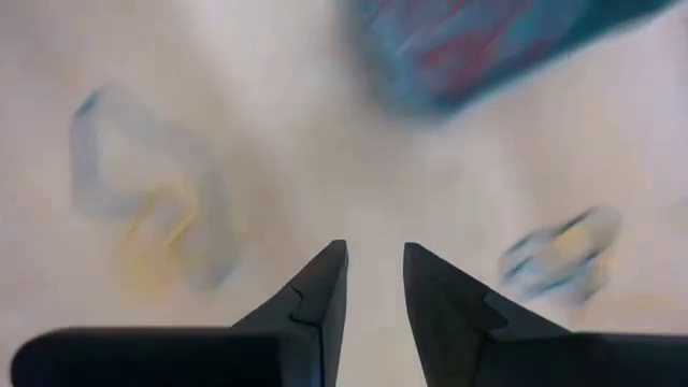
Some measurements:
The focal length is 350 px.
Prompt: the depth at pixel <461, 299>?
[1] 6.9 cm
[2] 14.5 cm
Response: [1] 6.9 cm

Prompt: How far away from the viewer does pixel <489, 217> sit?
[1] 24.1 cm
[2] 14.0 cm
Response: [1] 24.1 cm

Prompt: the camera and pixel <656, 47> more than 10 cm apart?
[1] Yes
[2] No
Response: [1] Yes

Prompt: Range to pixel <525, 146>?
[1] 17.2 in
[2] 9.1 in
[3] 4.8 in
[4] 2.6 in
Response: [2] 9.1 in

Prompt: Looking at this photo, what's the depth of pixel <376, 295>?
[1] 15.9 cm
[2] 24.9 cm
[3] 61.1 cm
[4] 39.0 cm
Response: [2] 24.9 cm

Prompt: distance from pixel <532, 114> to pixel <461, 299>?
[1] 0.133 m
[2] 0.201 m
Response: [2] 0.201 m

